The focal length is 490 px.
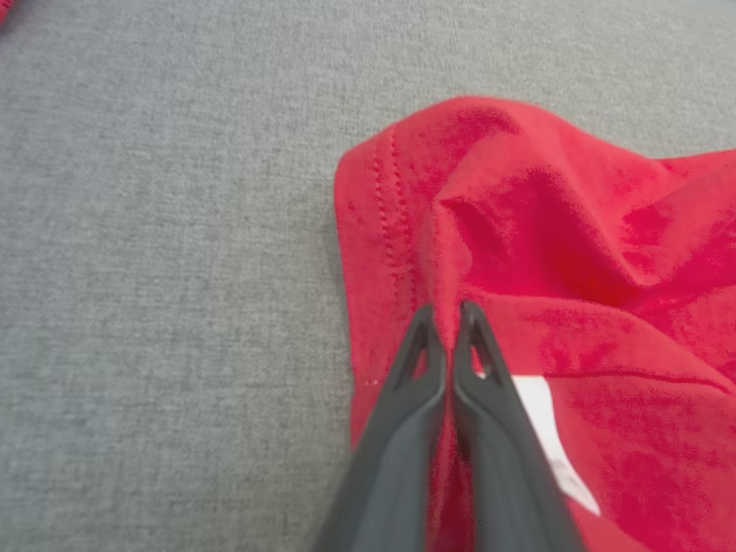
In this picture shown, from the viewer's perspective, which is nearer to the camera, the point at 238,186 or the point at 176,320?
the point at 176,320

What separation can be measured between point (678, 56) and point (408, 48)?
0.14 m

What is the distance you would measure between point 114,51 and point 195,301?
95mm

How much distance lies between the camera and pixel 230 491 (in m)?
0.10

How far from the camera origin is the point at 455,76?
182mm

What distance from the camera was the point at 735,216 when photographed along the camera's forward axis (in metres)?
0.12

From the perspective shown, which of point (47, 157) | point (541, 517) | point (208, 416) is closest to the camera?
point (541, 517)

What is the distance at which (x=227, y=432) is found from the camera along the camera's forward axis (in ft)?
0.36

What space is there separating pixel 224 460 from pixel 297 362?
0.086 feet

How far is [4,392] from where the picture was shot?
0.11 meters

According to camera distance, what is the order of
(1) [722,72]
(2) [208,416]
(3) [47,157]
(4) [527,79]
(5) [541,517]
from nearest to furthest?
1. (5) [541,517]
2. (2) [208,416]
3. (3) [47,157]
4. (4) [527,79]
5. (1) [722,72]

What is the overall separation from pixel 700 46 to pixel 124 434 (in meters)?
0.30

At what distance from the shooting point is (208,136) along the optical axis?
149 mm

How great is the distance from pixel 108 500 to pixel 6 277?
2.29 inches

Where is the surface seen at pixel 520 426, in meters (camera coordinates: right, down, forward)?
(0.023, 0.023, 0.070)

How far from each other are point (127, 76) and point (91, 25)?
28 mm

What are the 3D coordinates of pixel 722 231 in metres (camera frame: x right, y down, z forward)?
(0.100, -0.013, 0.124)

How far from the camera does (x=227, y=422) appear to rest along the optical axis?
0.11 metres

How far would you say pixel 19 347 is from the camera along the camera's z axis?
112 mm

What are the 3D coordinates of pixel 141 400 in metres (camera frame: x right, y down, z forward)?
(-0.049, 0.027, 0.110)

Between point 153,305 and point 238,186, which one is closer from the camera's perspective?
point 153,305

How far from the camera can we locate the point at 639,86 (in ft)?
0.66
